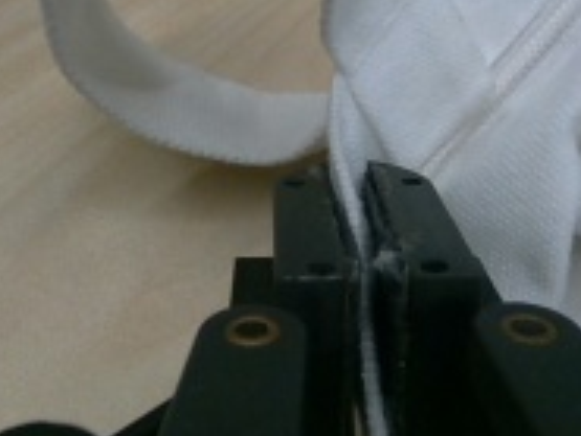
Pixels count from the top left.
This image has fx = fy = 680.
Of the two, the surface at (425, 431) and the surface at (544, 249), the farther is the surface at (544, 249).
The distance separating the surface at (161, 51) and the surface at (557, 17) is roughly 72 mm.
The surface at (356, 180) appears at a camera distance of 100 mm.
